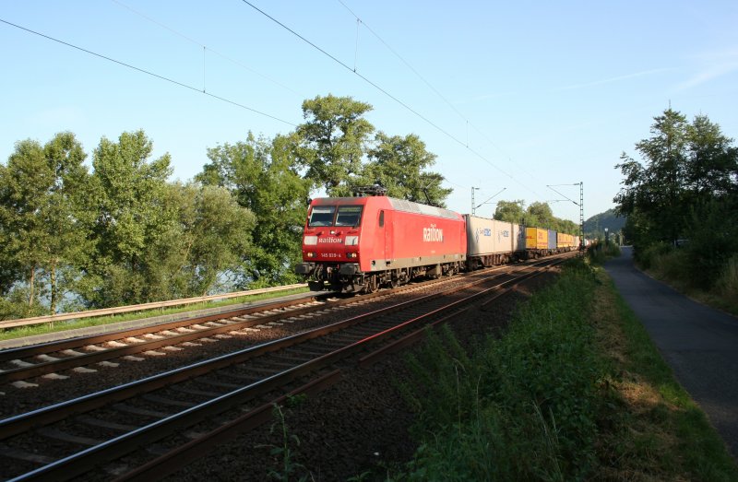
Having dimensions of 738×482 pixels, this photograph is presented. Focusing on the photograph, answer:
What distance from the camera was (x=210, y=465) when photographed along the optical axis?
14.7 feet

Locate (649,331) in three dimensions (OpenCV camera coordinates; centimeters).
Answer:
(622, 200, 1123)

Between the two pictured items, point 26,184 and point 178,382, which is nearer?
point 178,382

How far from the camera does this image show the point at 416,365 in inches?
246

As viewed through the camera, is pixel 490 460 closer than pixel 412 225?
Yes

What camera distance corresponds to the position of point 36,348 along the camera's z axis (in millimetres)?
8102

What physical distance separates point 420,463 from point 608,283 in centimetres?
2244

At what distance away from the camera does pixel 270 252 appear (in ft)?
137

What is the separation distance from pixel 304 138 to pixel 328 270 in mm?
30692

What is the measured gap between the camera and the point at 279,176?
137 feet

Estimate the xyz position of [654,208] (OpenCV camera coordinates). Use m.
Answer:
(18.37, -2.08, 32.62)

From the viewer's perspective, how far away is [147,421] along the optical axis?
17.6 ft

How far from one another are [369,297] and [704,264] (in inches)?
478

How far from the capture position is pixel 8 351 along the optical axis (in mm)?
7871

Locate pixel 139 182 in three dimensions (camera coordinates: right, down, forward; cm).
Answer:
(-1729, -445, 3825)

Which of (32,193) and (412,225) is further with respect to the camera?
(32,193)

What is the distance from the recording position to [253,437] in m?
5.10

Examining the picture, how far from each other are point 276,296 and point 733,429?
50.5ft

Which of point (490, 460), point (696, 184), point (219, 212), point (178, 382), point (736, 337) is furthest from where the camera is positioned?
point (219, 212)

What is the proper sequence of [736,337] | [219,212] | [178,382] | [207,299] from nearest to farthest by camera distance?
[178,382] → [736,337] → [207,299] → [219,212]

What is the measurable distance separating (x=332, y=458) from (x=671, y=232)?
32.1 meters

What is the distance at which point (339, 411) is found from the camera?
6.09 metres

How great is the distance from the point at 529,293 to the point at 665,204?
18519 millimetres
